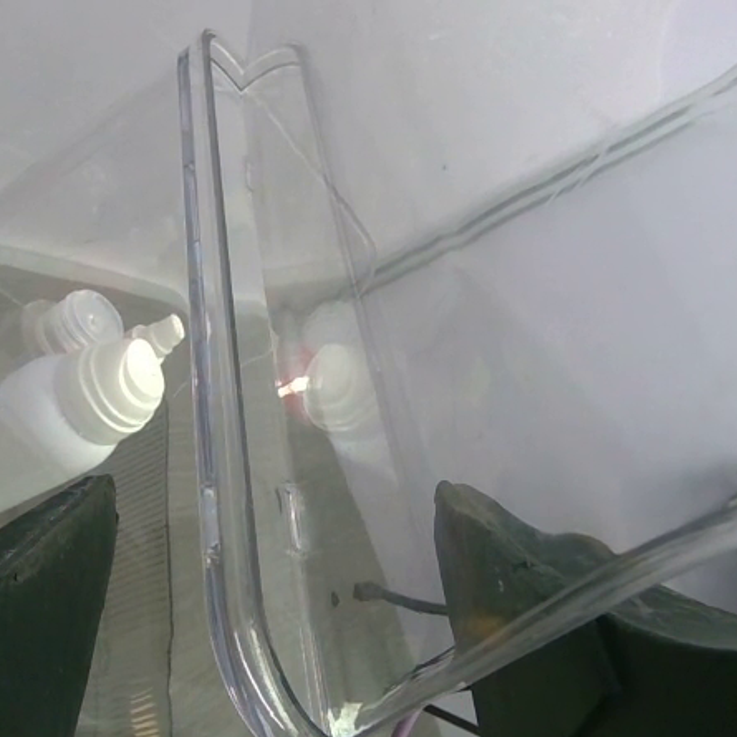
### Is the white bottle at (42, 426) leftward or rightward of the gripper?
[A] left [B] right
[A]

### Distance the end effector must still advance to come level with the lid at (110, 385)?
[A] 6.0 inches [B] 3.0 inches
[B]

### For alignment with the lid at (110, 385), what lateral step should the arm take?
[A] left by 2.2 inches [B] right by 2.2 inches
[A]

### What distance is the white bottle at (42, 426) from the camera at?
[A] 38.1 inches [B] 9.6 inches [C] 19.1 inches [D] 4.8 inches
[B]

